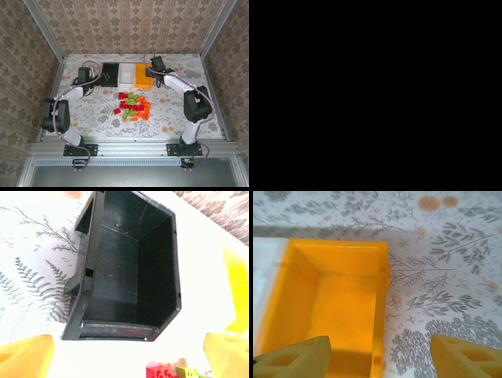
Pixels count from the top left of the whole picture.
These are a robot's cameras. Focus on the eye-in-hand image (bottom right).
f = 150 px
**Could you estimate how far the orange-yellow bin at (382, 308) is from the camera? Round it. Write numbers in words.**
fifteen centimetres

